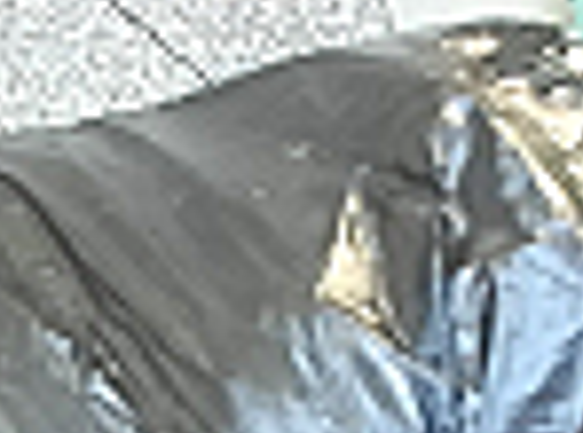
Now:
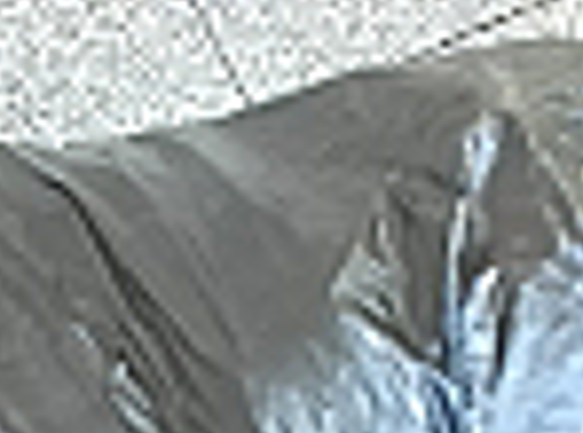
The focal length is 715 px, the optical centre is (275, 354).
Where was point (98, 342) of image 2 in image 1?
moved
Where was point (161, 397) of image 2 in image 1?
moved
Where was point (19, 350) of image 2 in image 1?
moved
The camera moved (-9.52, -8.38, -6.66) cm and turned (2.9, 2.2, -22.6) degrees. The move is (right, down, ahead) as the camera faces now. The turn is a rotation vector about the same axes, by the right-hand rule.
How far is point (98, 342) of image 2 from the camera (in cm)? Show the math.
Match in image 1: it moved, so can't triangulate
Estimated depth: about 13.2 cm
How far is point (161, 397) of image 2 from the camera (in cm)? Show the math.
Match in image 1: it moved, so can't triangulate
Estimated depth: about 12.7 cm
